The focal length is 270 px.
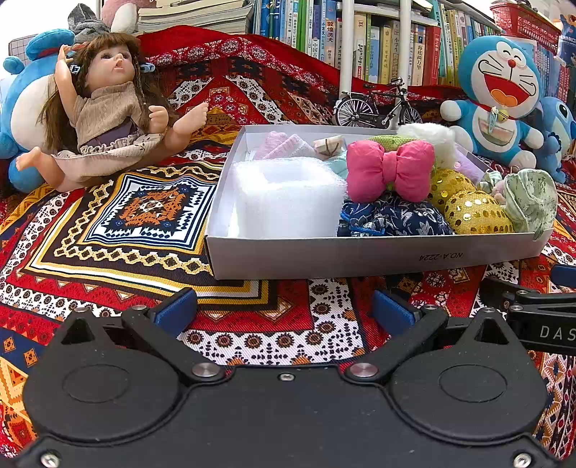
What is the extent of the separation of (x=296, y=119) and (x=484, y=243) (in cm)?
36.7

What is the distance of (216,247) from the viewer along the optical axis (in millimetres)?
146

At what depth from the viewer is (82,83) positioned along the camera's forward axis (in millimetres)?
232

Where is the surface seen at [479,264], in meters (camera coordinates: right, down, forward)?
(0.148, 0.029, 0.167)

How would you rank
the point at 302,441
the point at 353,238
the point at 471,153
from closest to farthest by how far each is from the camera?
the point at 302,441
the point at 353,238
the point at 471,153

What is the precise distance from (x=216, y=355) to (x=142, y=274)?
0.081m

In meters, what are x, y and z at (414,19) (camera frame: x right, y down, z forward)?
(0.237, -0.384, 0.341)

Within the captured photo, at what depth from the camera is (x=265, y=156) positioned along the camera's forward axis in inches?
8.79

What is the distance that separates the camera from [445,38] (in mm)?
386

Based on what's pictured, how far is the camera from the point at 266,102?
413mm

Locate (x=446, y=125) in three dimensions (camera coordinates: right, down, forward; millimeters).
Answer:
(283, -181, 391)

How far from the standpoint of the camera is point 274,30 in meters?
0.356

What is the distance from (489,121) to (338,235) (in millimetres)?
392

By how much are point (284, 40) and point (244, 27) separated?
73mm

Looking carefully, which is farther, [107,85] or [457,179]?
[107,85]

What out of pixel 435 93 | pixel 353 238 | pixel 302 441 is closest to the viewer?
pixel 302 441

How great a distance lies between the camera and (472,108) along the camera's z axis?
351mm

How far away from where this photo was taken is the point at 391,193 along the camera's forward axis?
0.612ft

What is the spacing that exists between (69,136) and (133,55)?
141 millimetres

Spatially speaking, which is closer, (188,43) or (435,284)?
(435,284)

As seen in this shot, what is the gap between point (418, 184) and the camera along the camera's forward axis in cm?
16.6

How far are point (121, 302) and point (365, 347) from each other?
0.149 metres

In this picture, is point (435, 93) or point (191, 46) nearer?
point (191, 46)
